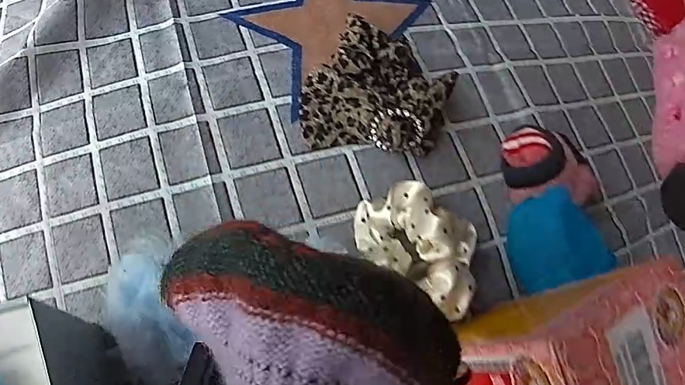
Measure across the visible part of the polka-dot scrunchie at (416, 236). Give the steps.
True size ≈ 7.6 cm
Endpoints: (367, 200), (475, 279)
Size in pixels = √((475 - 367)² + (279 - 200)²) = 134 px
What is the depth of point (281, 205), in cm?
28.1
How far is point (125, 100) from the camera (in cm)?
28.9
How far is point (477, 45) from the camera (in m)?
0.328
